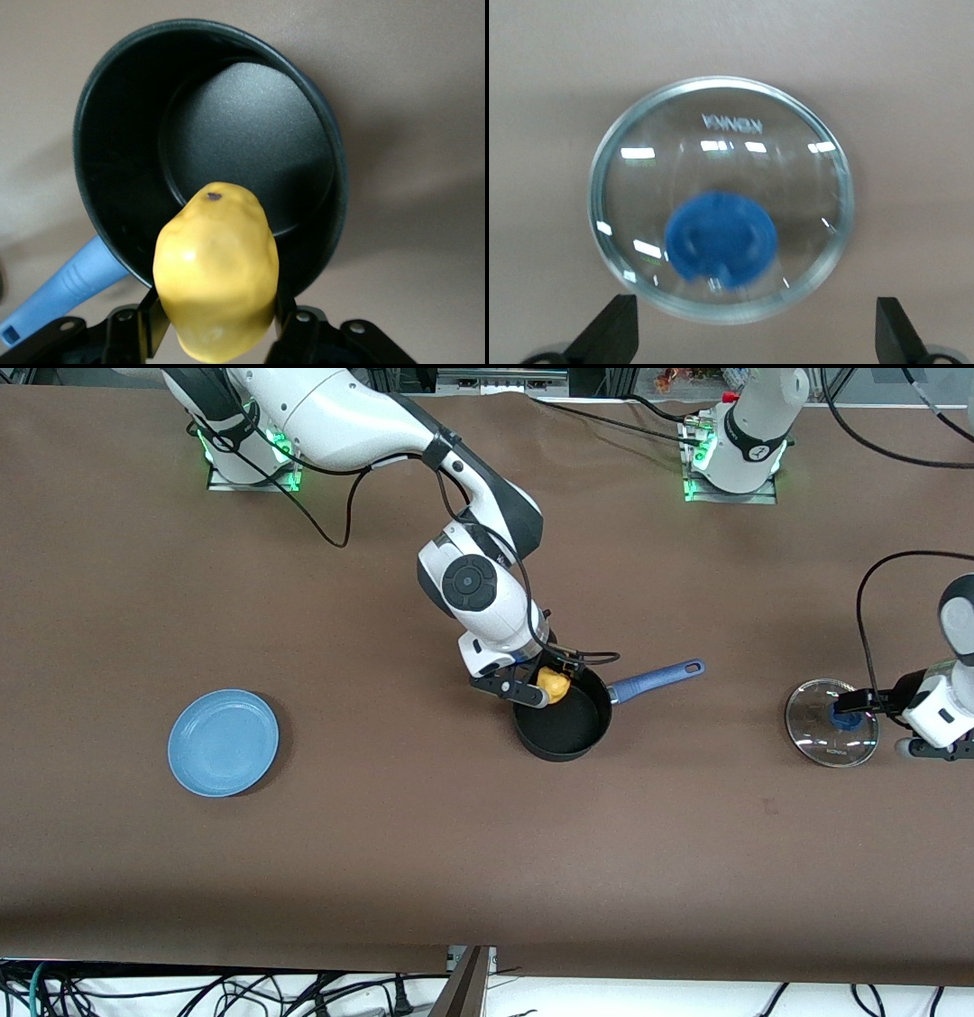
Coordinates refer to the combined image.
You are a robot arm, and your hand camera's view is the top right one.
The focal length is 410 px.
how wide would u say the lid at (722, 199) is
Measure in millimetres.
That'd be about 172 mm.
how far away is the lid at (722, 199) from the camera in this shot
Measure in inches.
It's roughly 8.5 in from the lens.
